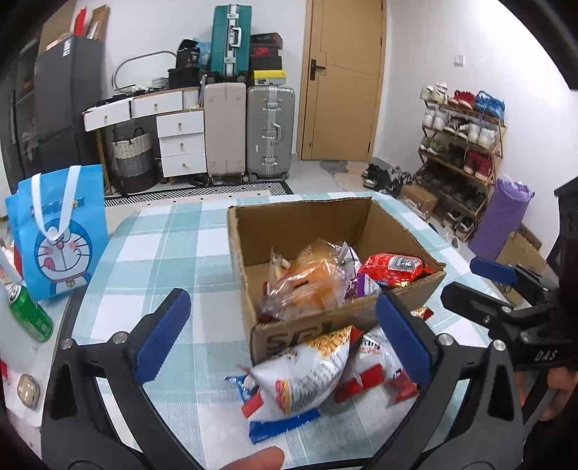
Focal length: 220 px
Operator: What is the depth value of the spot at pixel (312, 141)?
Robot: 2.70 meters
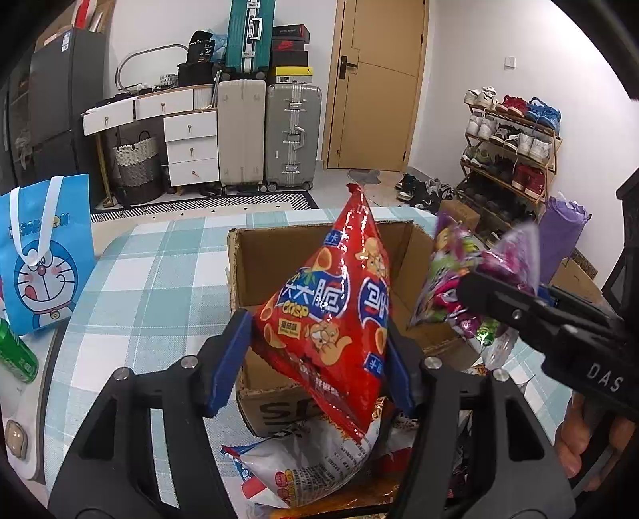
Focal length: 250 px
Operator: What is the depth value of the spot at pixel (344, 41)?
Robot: 1.85 meters
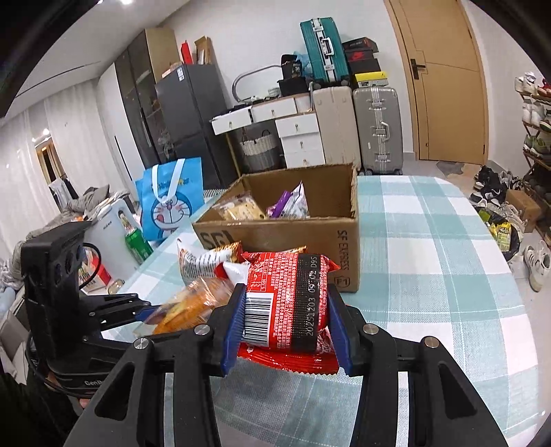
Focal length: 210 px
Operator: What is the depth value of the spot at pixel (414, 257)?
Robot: 0.24 meters
